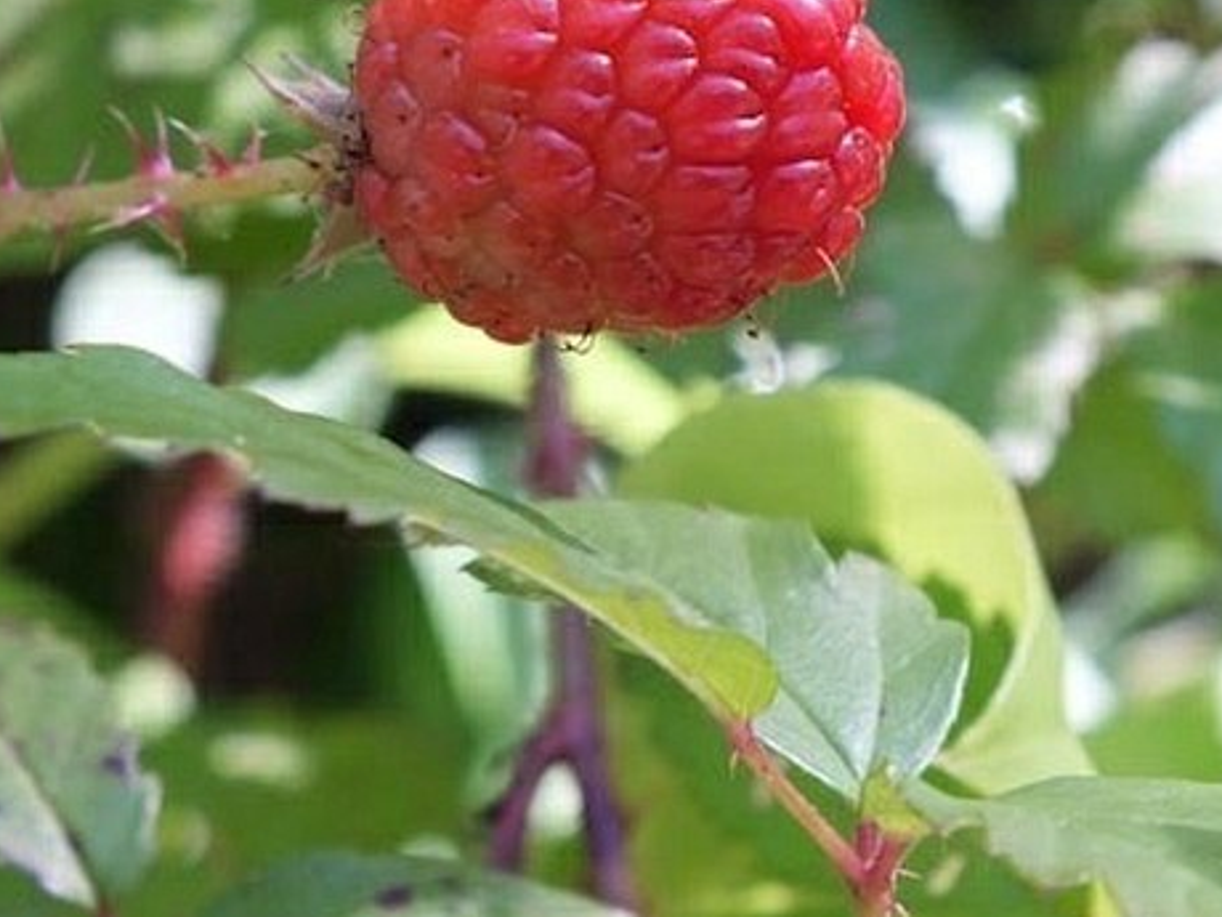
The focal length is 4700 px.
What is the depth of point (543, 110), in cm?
17.2
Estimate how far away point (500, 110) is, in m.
0.17
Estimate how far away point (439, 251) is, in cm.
17.4
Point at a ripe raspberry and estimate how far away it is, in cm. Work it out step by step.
Pixel: (620, 118)
Endpoints: (359, 144), (901, 86)
Apparent size = sqrt((901 - 359)^2 + (144 - 86)^2) = 545 px
Real size: about 2.0 cm
Depth = focal length * real size / apparent size = 4700 * 2.0 / 545 = 17.2 cm
